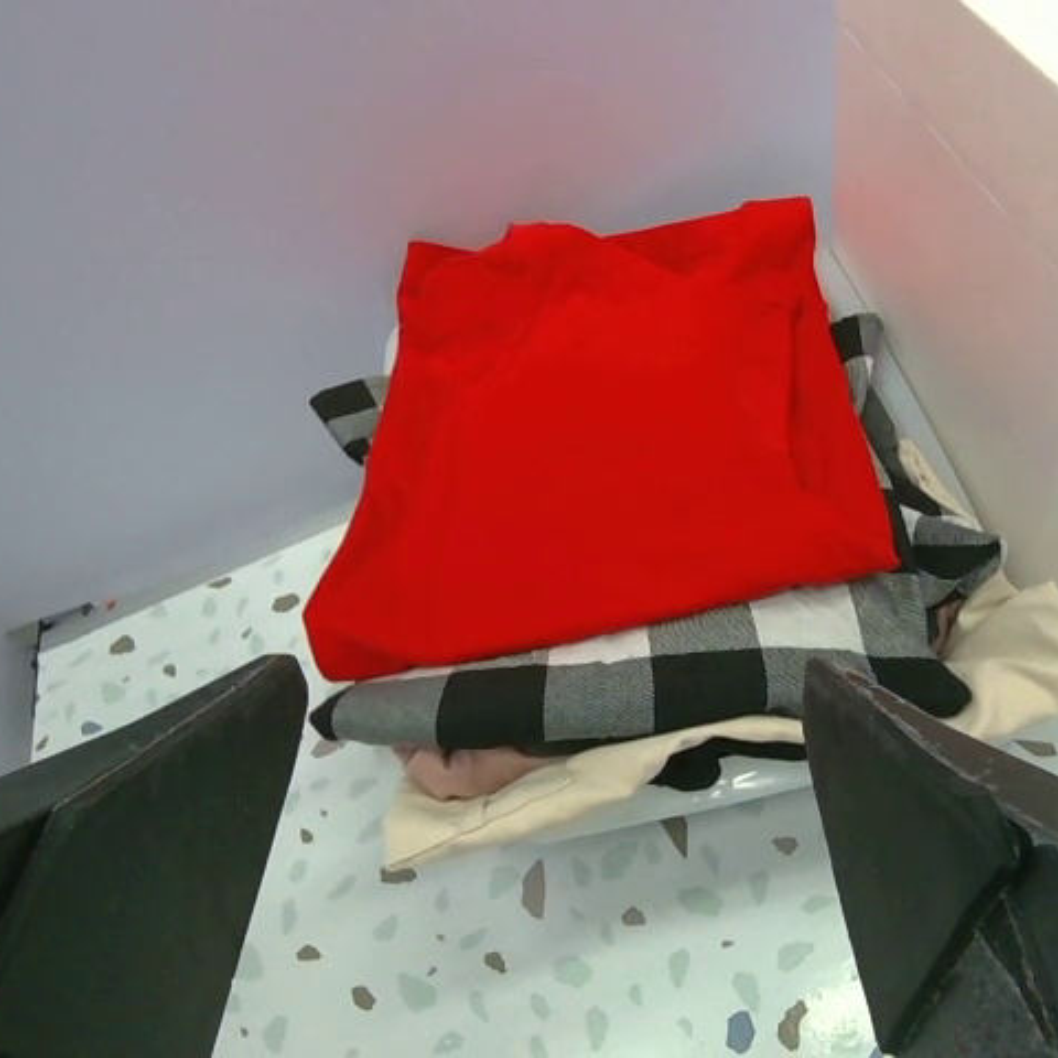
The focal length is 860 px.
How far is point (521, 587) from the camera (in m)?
0.35
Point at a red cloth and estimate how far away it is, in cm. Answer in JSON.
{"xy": [620, 441], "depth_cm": 41.3}
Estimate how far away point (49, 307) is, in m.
0.46
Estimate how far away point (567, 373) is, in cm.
46.8
